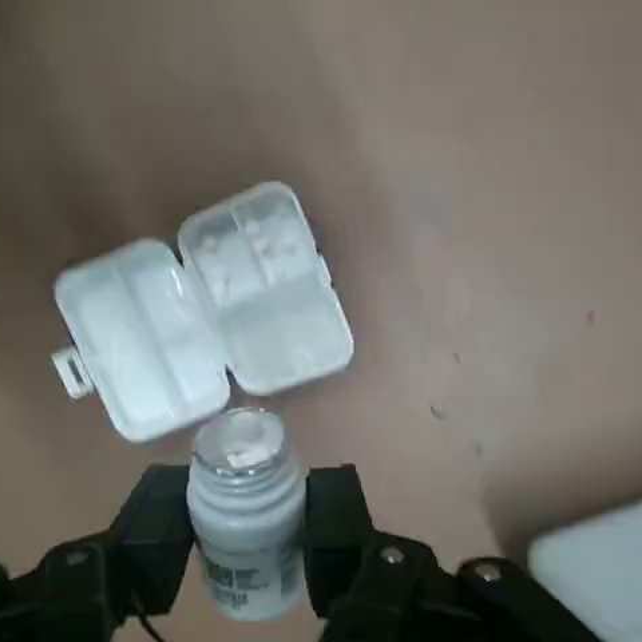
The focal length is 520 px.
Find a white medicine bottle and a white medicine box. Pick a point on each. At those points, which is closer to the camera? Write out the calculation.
White medicine bottle: pixel (244, 528), depth ≈ 11.7 cm
White medicine box: pixel (207, 312), depth ≈ 30.4 cm
Compare the depths: 11.7 < 30.4
Closer: white medicine bottle
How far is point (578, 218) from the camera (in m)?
0.288
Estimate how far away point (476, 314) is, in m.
0.303
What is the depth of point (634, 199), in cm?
28.3
